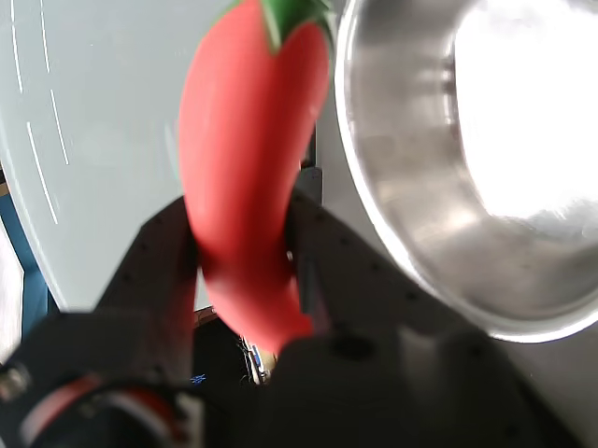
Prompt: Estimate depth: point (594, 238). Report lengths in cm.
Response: roughly 18.8 cm

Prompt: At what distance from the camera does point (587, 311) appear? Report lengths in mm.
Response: roughly 125 mm

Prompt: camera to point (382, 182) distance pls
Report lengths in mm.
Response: roughly 264 mm

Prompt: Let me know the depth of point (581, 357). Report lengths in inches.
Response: roughly 8.5 in

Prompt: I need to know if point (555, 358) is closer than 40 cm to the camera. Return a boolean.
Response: true

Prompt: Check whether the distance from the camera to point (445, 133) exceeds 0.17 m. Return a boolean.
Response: true

